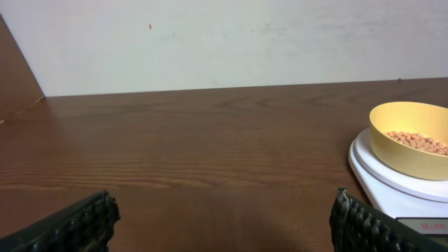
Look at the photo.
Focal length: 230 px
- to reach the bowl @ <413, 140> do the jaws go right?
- yes
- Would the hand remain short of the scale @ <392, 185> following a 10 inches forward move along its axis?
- no
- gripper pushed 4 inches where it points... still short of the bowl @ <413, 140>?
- yes
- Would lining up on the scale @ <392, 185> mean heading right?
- yes
